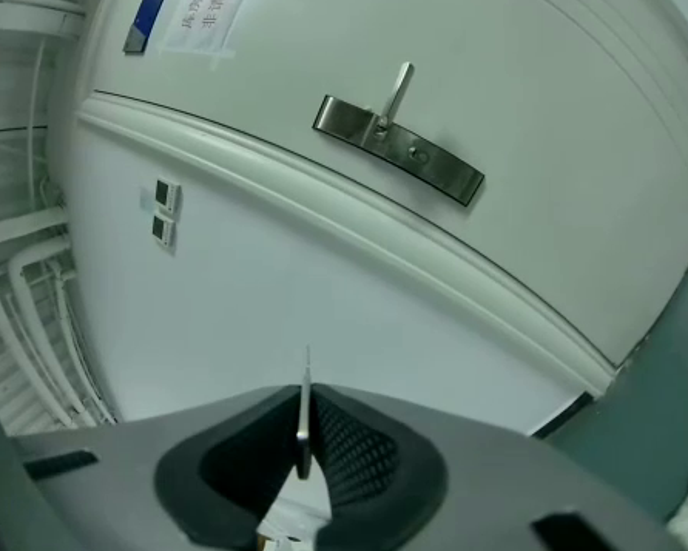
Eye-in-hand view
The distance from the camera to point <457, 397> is 598 millimeters.
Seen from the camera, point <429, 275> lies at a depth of 464 millimeters.
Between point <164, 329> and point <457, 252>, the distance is 999 millimeters.
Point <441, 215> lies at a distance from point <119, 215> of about 964 millimeters.
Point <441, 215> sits 436 millimeters from the camera.
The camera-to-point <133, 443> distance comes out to 39 millimeters.
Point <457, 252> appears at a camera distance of 457 millimeters.
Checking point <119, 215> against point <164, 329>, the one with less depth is point <119, 215>.
